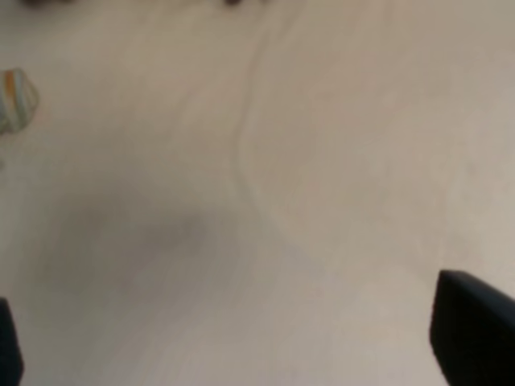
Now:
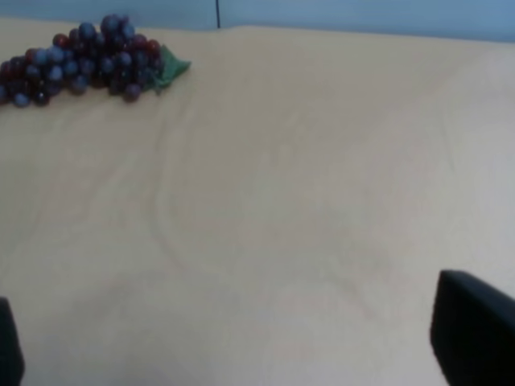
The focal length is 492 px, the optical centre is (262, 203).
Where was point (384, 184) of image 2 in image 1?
[496, 162]
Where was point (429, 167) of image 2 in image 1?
out of view
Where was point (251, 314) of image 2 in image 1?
[319, 279]
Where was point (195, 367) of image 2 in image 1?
[255, 321]
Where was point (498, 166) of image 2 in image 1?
out of view
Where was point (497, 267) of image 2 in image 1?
out of view
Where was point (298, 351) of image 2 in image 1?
[360, 329]
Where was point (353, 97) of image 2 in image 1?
[487, 43]
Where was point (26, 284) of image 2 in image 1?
[104, 198]
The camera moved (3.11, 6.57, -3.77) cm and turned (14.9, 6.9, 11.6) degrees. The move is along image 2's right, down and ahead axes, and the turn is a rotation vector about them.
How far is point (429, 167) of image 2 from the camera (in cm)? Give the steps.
Match in image 1: out of view, so can't triangulate
Depth ≈ 51.9 cm
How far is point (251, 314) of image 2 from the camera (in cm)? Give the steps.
Match in image 1: (319, 279)
Lens distortion: small
Corrected for the turn = (319, 279) rotated by (-14.9, -6.9, -11.6) degrees = (290, 408)
Disparity in y = 408 − 314 = 94 px
Pixels from centre = 408 − 203 = 205 px
Depth = (focal length × move down − pixels from centre × move ahead) ÷ disparity = (492 × 6.57 − 205 × (-3.77)) ÷ 94 = (3232.44 − (-772.85)) ÷ 94 = 4005.29 ÷ 94 = 42.6 cm
